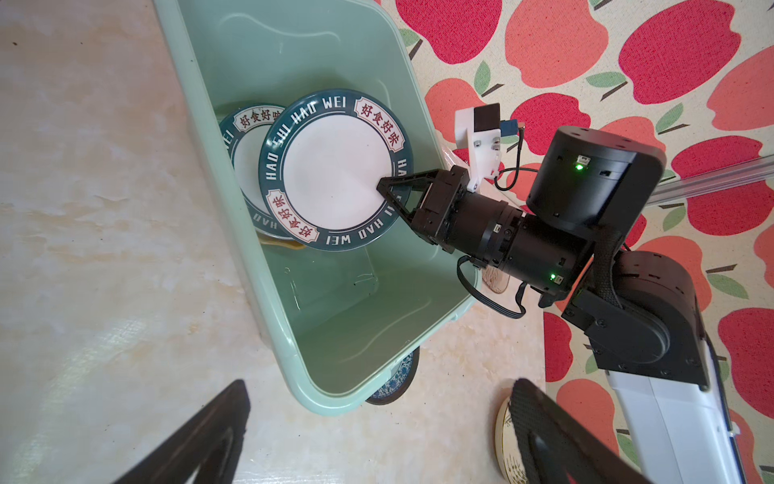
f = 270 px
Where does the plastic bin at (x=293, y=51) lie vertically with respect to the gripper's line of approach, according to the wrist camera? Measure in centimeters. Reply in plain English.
In the gripper frame, the vertical correction needed to align with the plastic bin is 13.0 cm up.

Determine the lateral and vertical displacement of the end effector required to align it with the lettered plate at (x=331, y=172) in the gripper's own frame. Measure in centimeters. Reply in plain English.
For the TCP to aim directly at the lettered plate, the required in-plane correction is 5.3 cm to the left and 1.1 cm up.

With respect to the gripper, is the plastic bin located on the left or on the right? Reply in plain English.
Relative to my fingers, the plastic bin is on my left.

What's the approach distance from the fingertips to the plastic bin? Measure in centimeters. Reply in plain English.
In the gripper's forward direction, the gap from the tips to the plastic bin measures 33.9 cm.

